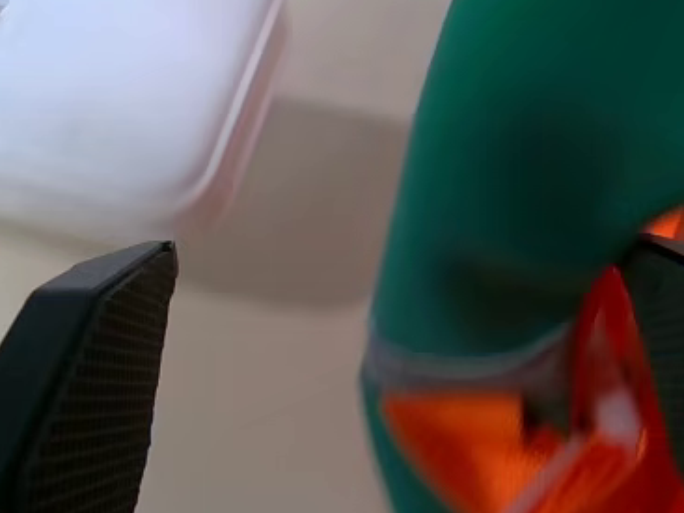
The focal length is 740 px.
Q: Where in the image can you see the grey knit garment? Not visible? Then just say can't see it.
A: can't see it
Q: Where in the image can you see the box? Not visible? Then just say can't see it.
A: (x=0, y=36)
